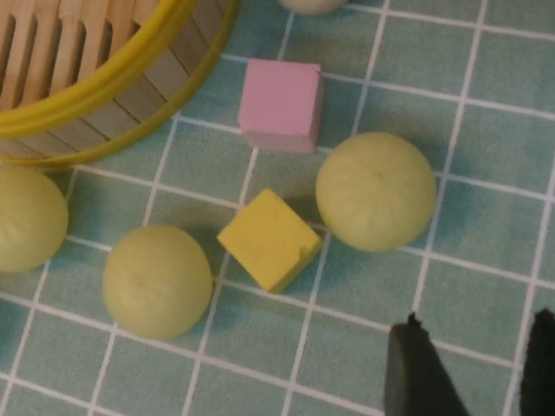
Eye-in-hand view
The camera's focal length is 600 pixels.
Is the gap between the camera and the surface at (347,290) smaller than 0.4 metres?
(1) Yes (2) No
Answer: 1
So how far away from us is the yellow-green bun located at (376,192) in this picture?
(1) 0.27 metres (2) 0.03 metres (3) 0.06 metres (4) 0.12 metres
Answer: 1
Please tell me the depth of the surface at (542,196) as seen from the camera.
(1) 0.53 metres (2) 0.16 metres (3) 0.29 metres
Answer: 3
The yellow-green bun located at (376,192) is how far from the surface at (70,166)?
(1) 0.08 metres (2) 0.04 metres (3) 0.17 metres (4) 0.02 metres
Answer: 3
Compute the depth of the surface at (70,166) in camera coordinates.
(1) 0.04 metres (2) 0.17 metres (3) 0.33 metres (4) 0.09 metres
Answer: 3
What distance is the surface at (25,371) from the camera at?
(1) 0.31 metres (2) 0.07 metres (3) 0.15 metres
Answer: 1
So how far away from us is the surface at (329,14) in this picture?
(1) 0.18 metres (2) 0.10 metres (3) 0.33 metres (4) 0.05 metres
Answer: 3
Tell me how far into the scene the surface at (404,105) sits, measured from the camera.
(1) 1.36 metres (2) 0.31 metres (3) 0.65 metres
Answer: 2
